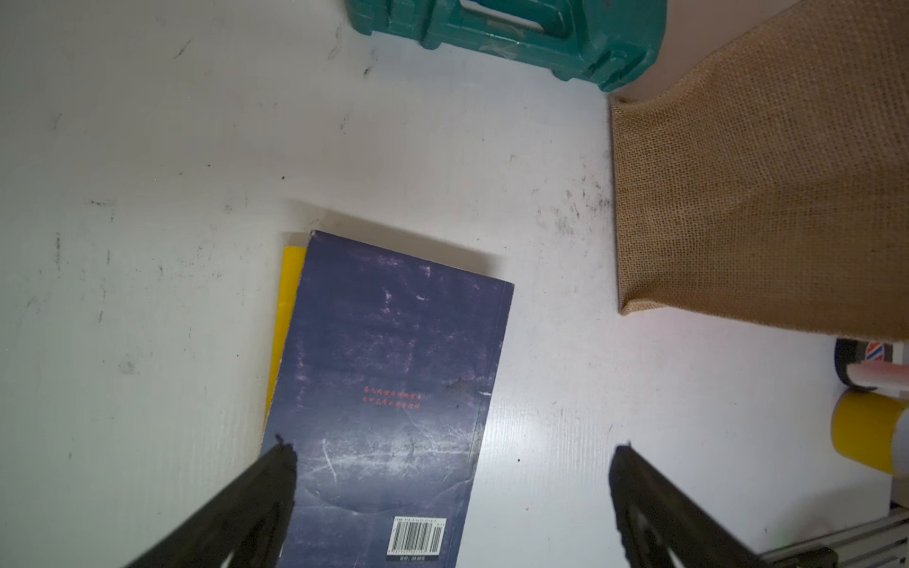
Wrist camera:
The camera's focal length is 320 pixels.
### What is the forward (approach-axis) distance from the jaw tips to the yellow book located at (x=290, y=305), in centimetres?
11.8

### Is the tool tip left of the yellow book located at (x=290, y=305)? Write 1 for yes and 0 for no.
0

